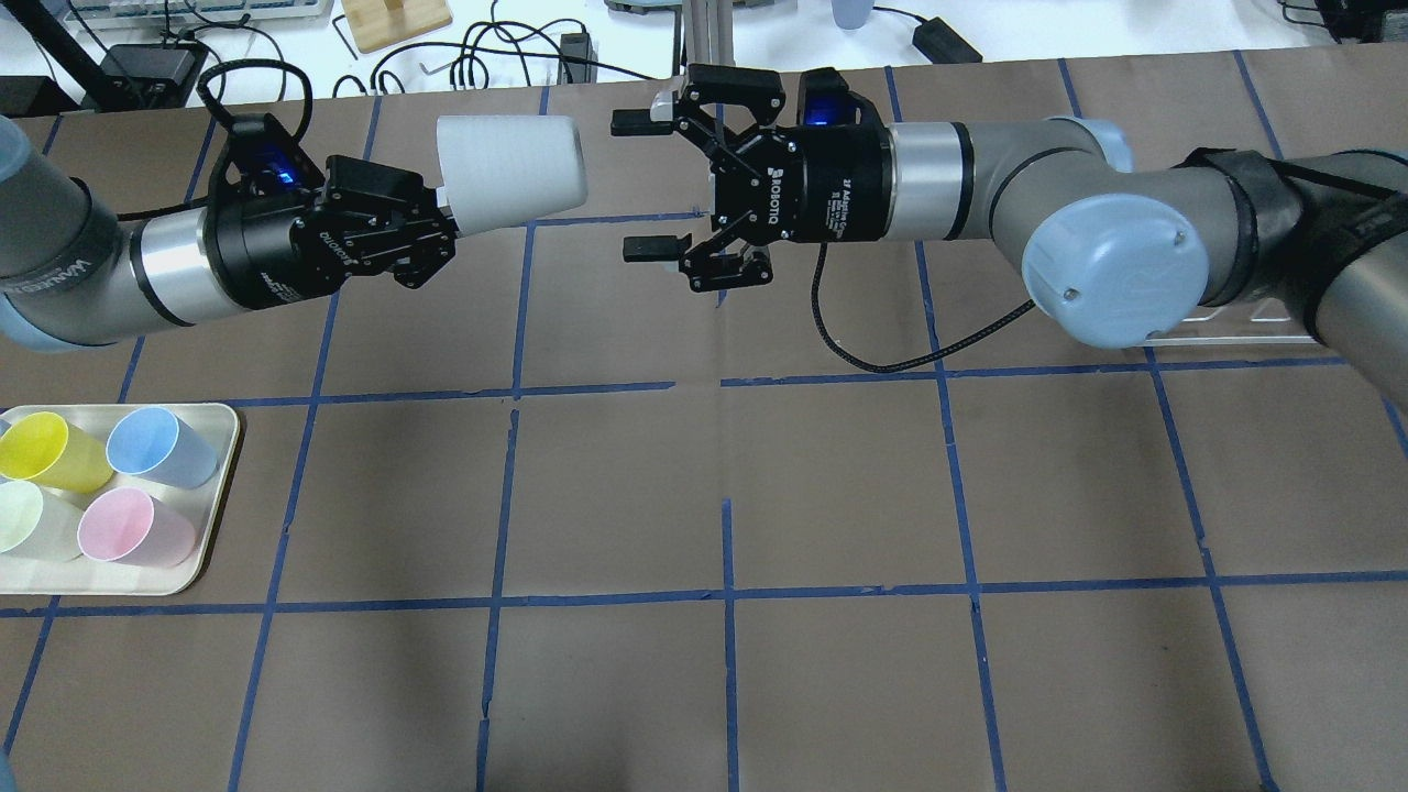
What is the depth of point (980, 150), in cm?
47.1
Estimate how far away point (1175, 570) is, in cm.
77.2
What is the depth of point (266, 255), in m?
0.501
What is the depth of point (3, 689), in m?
0.782
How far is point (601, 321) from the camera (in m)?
0.925
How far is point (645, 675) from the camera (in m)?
0.756
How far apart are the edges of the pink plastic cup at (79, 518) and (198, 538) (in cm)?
10.6
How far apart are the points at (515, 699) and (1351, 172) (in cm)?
75.3
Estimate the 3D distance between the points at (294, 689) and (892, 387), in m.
0.699
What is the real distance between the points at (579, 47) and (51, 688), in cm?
105.6
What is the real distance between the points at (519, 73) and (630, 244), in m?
0.798
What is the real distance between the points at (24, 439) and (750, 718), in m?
0.837
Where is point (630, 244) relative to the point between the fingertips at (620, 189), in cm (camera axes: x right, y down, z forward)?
0.3, 3.0, 3.1
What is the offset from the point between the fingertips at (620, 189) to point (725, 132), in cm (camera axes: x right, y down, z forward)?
6.8, -3.3, -1.3
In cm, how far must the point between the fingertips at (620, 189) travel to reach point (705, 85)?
9.3
